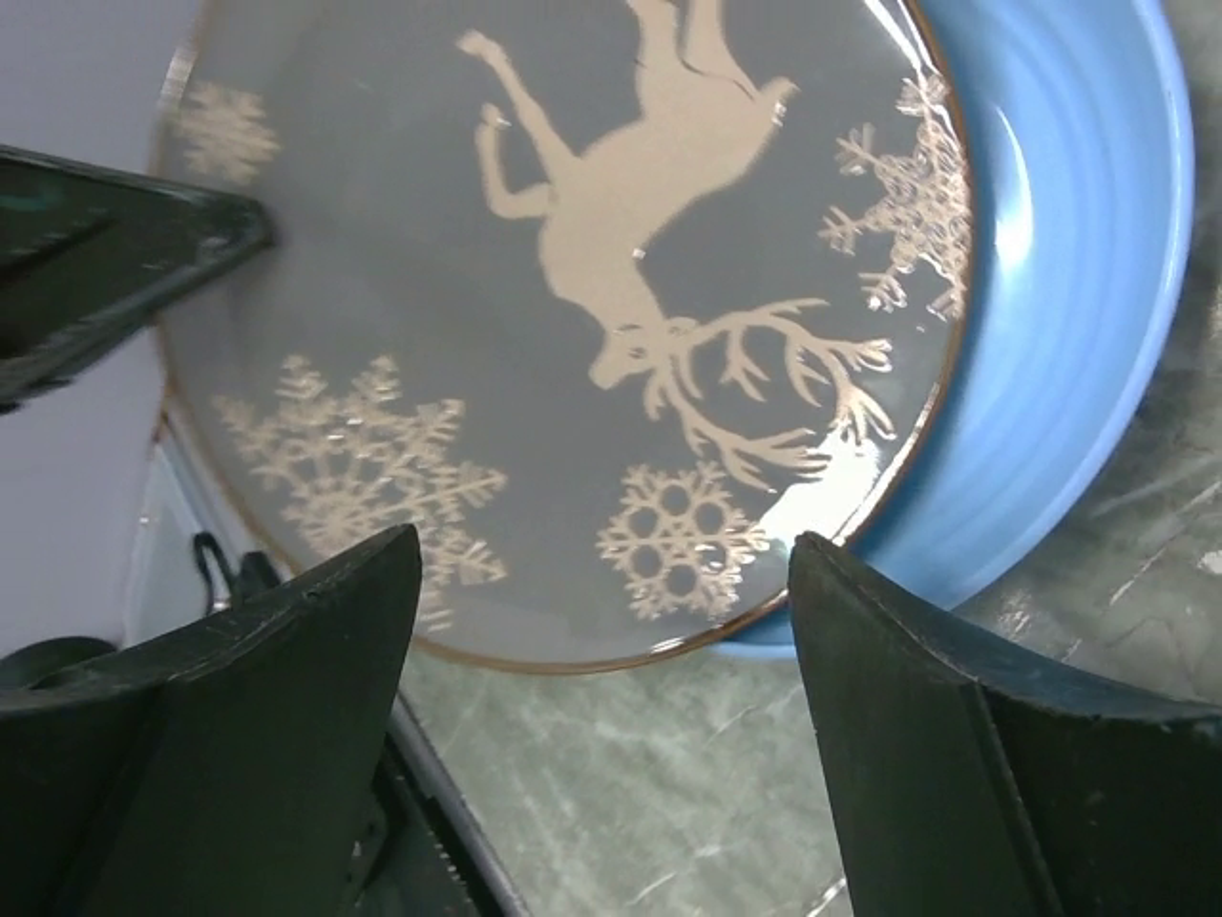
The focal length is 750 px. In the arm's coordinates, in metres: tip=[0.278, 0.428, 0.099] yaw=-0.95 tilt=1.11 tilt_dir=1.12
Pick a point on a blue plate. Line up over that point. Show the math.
Blue plate: at (1072, 86)
Where the gripper would land: (756, 533)
Gap right in the image: about 0.069 m
Gap up in the image: about 0.096 m
Image right, in the arm's axes = (cos(yaw), sin(yaw)) = (cos(-0.95), sin(-0.95)) = (0.582, -0.813)
Image up, in the arm's axes = (-sin(yaw), cos(yaw)) = (0.813, 0.582)
Move = gap right * image right + gap up * image up = 0.069 * (0.582, -0.813) + 0.096 * (0.813, 0.582) = (0.118, 0.000) m
New position = tip + move = (0.278, 0.428) + (0.118, 0.000) = (0.396, 0.428) m
Distance to move = sqrt(0.118^2 + 0.000^2) = 0.118 m
Already lined up (within 0.02 m)? 0.118 >= 0.02, so no
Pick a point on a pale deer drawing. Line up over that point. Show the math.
Pale deer drawing: at (608, 195)
Where the gripper would land: (756, 533)
Gap right in the image: about -0.028 m
Gap up in the image: about 0.086 m
Image right, in the arm's axes = (cos(yaw), sin(yaw)) = (cos(-0.95), sin(-0.95)) = (0.582, -0.813)
Image up, in the arm's axes = (-sin(yaw), cos(yaw)) = (0.813, 0.582)
Move = gap right * image right + gap up * image up = -0.028 * (0.582, -0.813) + 0.086 * (0.813, 0.582) = (0.054, 0.073) m
New position = tip + move = (0.278, 0.428) + (0.054, 0.073) = (0.332, 0.501) m
Distance to move = sqrt(0.054^2 + 0.073^2) = 0.091 m
Already lined up (within 0.02 m)? 0.091 >= 0.02, so no
